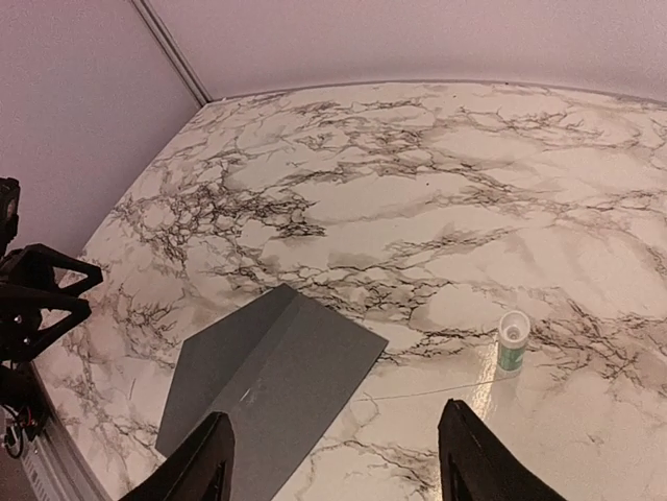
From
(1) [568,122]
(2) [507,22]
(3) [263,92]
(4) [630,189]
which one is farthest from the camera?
(3) [263,92]

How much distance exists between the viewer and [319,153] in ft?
1.625

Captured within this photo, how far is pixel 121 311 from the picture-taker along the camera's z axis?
1.499ft

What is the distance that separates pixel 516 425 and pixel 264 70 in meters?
0.758

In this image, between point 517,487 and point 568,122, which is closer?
point 517,487

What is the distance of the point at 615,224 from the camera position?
26.4 cm

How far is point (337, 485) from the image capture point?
0.761 feet

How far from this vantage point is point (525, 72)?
1.452 ft

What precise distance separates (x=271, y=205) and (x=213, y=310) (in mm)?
158

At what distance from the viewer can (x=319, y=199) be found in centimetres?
43.5

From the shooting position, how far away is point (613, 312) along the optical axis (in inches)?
8.79

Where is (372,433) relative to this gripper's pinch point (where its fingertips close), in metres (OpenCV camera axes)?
(0.035, 0.090, 0.156)

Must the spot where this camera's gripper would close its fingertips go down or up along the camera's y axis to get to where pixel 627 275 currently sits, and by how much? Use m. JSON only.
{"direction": "up", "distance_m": 0.028}

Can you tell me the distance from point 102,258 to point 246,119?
1.254 feet

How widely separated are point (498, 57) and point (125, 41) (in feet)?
2.589

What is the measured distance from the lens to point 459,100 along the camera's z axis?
0.458 metres

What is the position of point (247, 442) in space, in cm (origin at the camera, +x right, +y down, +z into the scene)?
(-6.7, 16.8, 27.7)

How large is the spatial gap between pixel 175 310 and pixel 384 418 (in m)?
0.285

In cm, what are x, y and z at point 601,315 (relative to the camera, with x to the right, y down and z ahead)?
(22.4, 5.5, 22.7)

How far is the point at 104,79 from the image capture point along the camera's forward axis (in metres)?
0.650

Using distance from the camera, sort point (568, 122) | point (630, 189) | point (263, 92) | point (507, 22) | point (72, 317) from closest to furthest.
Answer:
point (72, 317) → point (630, 189) → point (568, 122) → point (507, 22) → point (263, 92)

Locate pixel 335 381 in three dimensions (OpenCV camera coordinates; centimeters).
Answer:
(0.8, 11.2, 28.7)

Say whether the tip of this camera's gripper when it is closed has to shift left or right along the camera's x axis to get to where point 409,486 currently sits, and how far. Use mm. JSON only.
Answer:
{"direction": "right", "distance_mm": 59}

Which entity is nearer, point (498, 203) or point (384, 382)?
point (384, 382)

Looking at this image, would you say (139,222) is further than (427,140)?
Yes

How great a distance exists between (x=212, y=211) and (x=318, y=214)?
18.4 centimetres

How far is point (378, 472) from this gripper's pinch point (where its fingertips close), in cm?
18.1
